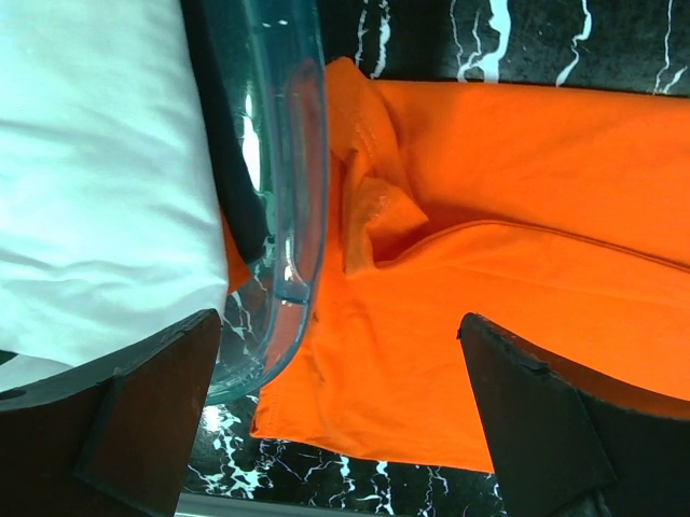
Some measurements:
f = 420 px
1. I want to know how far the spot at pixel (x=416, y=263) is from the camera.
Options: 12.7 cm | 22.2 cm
22.2 cm
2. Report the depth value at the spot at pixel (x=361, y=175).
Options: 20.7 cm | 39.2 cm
20.7 cm
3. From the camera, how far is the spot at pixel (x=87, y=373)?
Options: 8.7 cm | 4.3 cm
8.7 cm
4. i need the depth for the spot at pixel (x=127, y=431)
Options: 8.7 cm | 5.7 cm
8.7 cm
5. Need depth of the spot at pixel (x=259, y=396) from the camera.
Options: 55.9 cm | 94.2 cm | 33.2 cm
33.2 cm
